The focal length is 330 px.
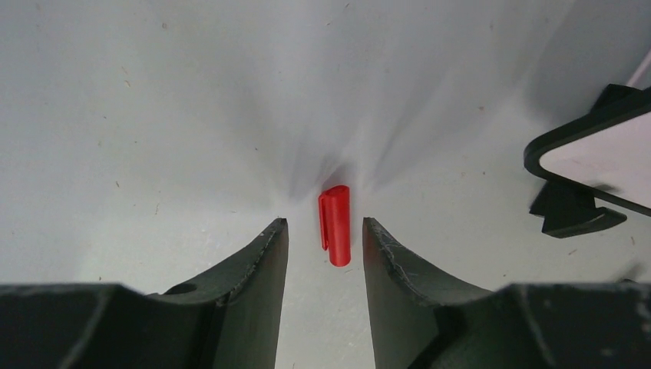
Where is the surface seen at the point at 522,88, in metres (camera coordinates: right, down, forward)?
(0.089, -0.044, 0.150)

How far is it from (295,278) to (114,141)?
0.108 meters

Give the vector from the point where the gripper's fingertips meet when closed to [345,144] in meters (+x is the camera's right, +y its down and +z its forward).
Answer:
(0.010, -0.037, 0.002)

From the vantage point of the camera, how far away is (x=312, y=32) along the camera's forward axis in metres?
0.131

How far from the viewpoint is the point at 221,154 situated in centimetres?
14.7

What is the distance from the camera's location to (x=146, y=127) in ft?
0.454

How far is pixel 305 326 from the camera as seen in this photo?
0.637 feet

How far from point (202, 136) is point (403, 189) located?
0.319ft

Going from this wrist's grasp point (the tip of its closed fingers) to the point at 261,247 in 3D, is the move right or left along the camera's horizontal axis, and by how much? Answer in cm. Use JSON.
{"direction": "left", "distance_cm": 2.0}

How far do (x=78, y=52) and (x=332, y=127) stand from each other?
103 mm

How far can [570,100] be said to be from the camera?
15.5 centimetres

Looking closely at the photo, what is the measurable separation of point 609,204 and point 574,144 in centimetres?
9.2

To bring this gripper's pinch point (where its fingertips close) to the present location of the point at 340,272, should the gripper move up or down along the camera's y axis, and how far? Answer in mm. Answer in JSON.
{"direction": "down", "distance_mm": 29}

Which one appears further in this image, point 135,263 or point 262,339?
point 135,263

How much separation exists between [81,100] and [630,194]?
0.238m

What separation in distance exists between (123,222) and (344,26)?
0.133 metres

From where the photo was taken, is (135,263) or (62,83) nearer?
(62,83)

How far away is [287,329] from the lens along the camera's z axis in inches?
7.61

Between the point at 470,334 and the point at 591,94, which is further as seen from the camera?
the point at 591,94

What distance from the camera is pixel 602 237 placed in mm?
192

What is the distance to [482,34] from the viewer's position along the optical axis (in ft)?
0.454

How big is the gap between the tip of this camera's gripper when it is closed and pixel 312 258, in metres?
0.033

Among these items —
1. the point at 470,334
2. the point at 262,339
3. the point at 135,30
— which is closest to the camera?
the point at 470,334

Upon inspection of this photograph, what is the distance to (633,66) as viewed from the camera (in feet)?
0.497

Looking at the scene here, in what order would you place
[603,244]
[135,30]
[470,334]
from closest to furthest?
[470,334], [135,30], [603,244]

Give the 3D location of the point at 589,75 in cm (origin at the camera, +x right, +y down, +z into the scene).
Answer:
(12.1, -5.0, 15.1)

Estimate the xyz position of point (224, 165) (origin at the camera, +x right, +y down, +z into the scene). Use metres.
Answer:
(-0.047, -0.009, 0.149)
